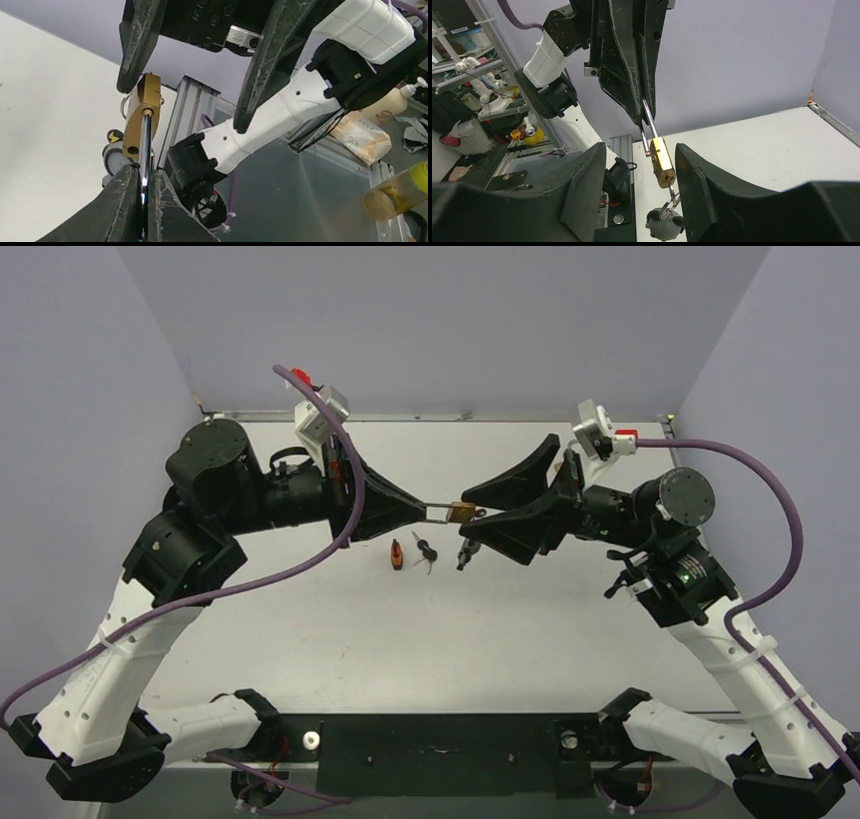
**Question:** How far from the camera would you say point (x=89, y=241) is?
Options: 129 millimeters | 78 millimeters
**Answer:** 78 millimeters

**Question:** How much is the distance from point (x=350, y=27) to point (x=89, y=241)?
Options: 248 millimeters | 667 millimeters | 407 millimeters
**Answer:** 407 millimeters

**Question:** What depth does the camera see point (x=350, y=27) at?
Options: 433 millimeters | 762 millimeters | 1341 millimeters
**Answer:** 433 millimeters

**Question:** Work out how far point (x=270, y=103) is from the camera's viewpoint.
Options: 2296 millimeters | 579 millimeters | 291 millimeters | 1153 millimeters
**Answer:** 579 millimeters

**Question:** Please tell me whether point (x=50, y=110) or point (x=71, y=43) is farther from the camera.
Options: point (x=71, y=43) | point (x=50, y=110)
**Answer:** point (x=71, y=43)

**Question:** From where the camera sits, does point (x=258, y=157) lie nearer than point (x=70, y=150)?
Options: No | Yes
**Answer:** No

